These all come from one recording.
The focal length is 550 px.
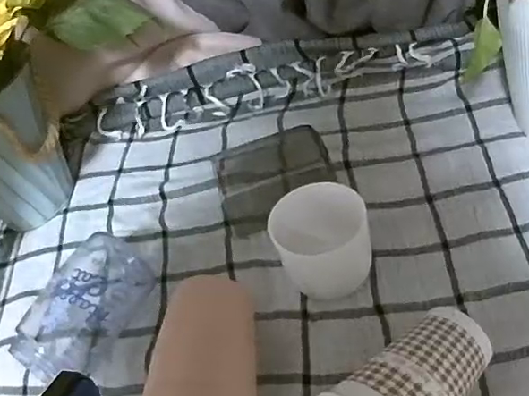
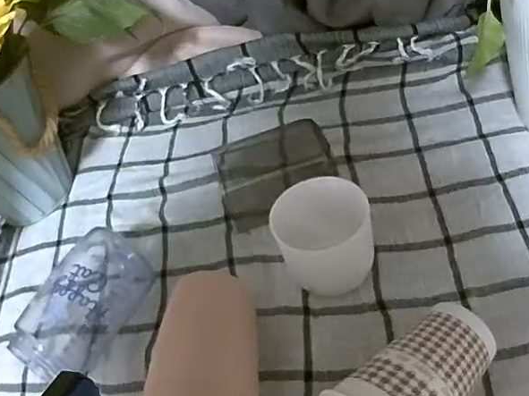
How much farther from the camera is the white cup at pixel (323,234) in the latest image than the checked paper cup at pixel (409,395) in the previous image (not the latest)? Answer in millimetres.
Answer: 96 mm
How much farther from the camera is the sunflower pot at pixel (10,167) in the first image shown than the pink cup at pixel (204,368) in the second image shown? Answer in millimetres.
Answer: 162 mm
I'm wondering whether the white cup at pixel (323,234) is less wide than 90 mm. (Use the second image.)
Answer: yes
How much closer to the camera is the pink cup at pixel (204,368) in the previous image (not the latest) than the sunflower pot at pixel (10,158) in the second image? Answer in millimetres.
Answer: 151 mm
